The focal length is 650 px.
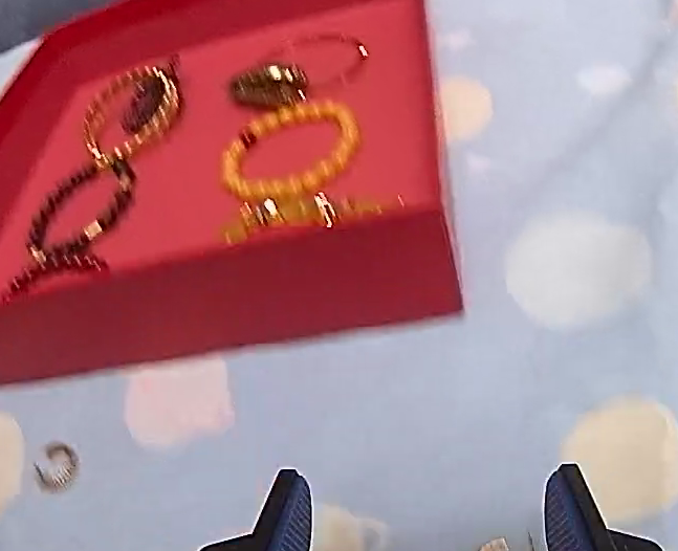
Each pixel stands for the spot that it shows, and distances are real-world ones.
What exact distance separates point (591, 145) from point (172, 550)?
0.204 meters

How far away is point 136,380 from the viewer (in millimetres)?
225

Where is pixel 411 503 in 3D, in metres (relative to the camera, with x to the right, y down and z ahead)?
(0.019, 0.061, 0.166)

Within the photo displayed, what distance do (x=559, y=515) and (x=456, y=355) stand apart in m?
0.091

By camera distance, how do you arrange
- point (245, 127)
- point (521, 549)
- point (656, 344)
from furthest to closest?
point (245, 127) > point (656, 344) > point (521, 549)

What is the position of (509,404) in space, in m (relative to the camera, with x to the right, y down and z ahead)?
(0.048, 0.036, 0.175)

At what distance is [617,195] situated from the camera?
210 millimetres

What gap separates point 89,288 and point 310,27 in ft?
0.751

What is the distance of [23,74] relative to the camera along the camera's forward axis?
0.349m

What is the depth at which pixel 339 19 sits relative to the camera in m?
0.356

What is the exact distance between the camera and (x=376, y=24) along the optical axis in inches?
13.38

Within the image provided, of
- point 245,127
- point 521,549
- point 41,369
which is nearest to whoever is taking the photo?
point 521,549

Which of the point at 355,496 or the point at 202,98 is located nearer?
the point at 355,496

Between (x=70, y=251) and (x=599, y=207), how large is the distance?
0.741 ft

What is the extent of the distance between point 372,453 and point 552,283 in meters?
0.077

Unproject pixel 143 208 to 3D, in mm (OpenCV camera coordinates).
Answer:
(-91, -31, 291)

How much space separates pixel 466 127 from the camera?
0.263m

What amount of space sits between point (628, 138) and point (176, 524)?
0.681ft

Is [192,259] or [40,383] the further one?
[40,383]

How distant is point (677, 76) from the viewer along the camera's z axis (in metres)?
0.238

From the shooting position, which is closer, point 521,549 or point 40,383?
point 521,549

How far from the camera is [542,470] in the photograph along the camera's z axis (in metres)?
0.160

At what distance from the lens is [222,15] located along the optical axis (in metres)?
0.368
